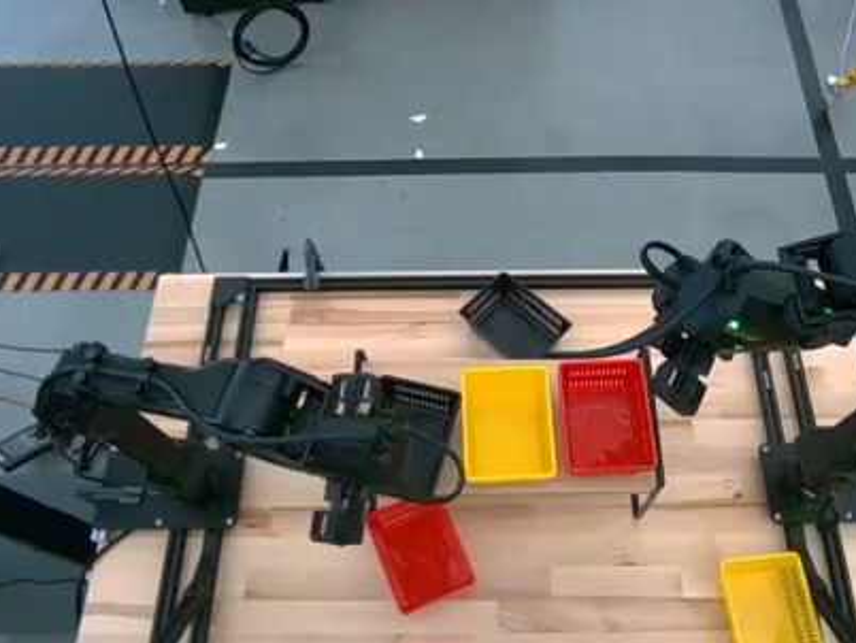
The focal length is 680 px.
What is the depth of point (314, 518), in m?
0.70
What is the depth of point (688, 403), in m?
0.64
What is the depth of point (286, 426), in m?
0.61
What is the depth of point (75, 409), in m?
0.64
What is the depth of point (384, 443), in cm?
58.9
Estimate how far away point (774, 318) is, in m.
0.54
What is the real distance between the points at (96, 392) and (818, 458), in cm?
83.0
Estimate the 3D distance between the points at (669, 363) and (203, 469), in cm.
64.0
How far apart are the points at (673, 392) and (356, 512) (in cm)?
33.5
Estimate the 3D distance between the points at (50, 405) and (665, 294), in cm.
57.7
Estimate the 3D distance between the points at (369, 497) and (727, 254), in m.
0.44
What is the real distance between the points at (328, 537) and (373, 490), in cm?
6.7
